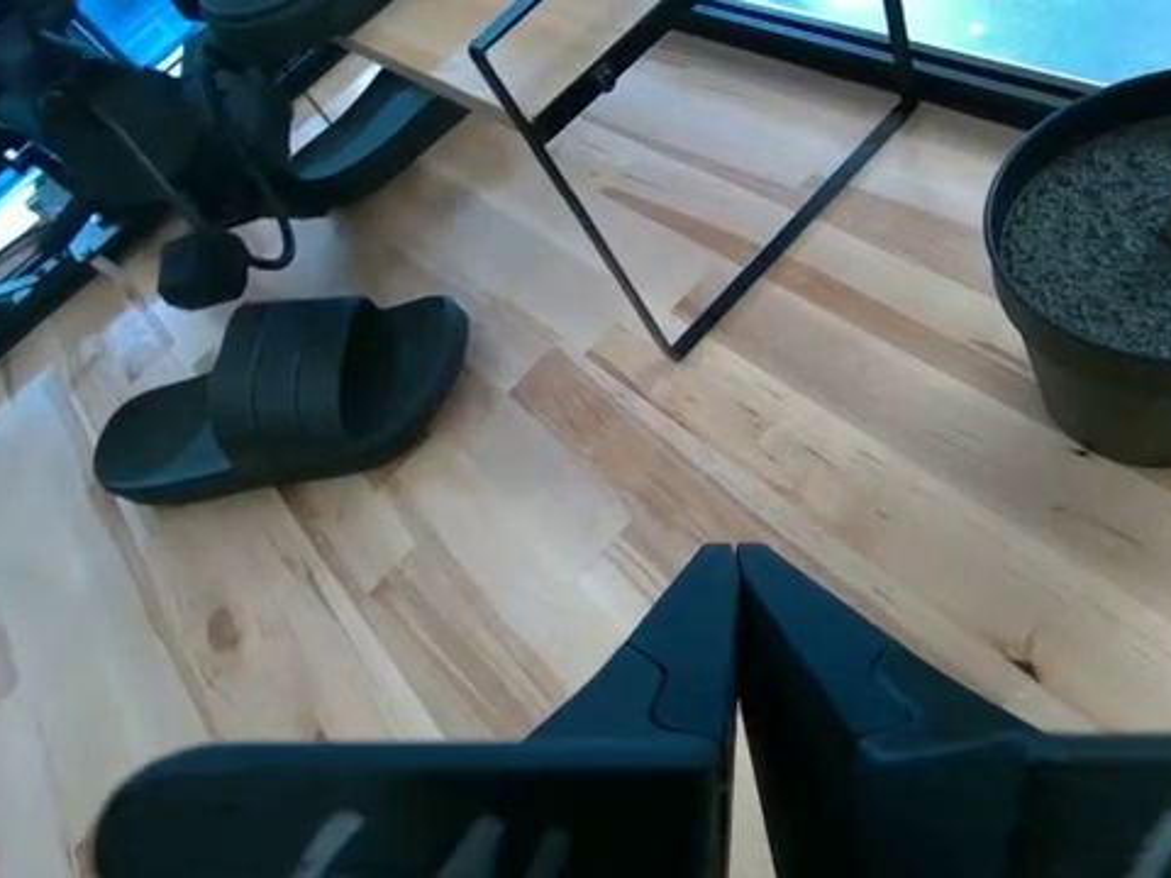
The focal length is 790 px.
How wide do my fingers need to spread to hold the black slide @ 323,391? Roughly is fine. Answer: 10 centimeters
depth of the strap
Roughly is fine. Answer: 42 centimeters
